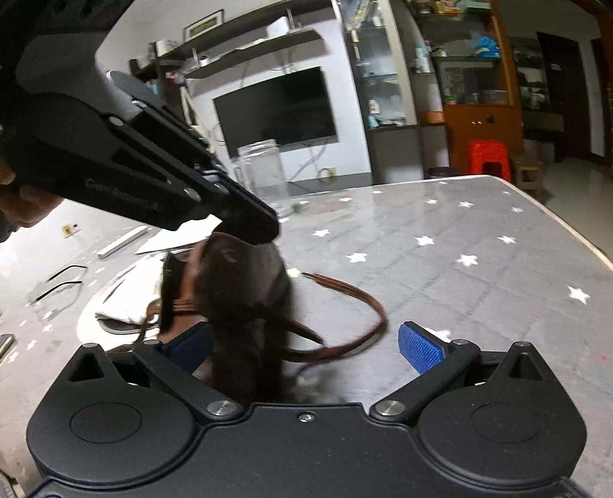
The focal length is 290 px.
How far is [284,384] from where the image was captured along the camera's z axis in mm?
191

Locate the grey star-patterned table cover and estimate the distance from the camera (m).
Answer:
(440, 238), 0.333 m

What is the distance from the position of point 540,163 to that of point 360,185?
5.302 ft

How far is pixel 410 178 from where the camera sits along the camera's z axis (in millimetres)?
2232

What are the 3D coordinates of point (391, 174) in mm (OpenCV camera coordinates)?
(713, -665, 2257)

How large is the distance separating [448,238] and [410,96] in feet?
5.88

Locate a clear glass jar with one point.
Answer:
[264, 172]

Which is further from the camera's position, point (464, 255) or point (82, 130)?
point (464, 255)

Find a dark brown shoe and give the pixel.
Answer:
[245, 307]

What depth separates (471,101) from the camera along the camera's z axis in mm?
1953

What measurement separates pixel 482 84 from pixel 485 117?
371 millimetres

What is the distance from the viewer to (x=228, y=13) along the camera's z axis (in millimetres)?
1747

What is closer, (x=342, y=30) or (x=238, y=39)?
(x=342, y=30)

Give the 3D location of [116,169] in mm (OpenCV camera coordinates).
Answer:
(-81, -36, 98)

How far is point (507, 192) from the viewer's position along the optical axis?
0.42 m

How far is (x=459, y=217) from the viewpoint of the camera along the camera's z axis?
1.219 ft

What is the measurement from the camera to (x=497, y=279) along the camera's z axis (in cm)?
23.3

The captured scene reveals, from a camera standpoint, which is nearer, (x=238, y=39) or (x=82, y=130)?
(x=82, y=130)

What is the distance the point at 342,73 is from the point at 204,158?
2.40 m

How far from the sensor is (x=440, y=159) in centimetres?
209.8
